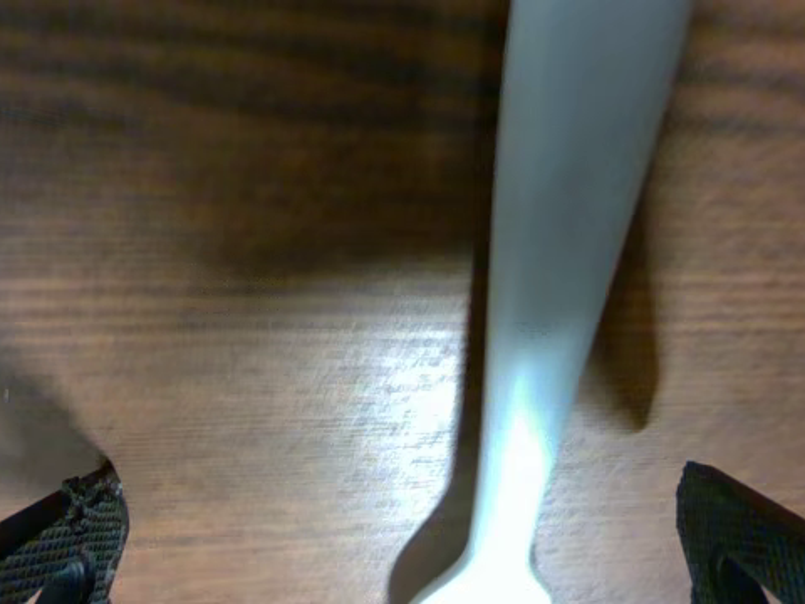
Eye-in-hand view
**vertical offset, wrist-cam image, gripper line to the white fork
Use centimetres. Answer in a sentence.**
On the wrist cam picture, the white fork is away from where the fingers aim, vertically, by 7.1 cm up.

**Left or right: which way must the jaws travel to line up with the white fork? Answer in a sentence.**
The white fork is positioned to the gripper's right.

